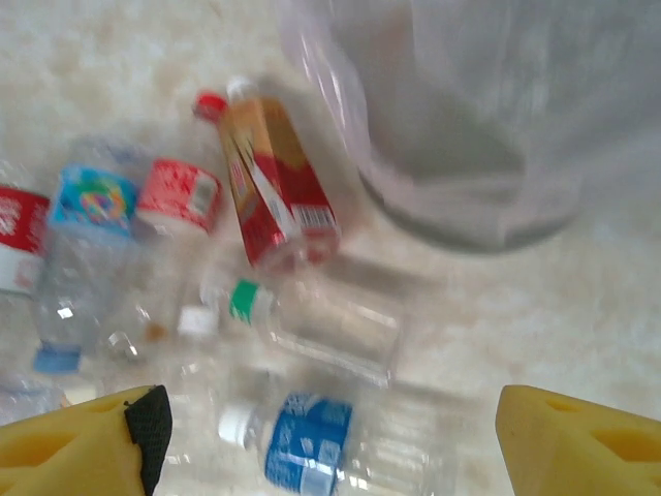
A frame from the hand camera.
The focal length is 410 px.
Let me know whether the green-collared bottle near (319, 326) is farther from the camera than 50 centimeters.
no
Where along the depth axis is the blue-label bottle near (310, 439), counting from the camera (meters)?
approx. 0.257 meters
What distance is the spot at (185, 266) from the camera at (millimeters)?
approx. 369 millimeters
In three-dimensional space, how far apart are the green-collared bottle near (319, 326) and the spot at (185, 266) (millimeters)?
approx. 136 millimeters
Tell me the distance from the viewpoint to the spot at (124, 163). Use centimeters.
approx. 34.1 centimeters
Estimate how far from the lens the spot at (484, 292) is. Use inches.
approx. 13.0 inches
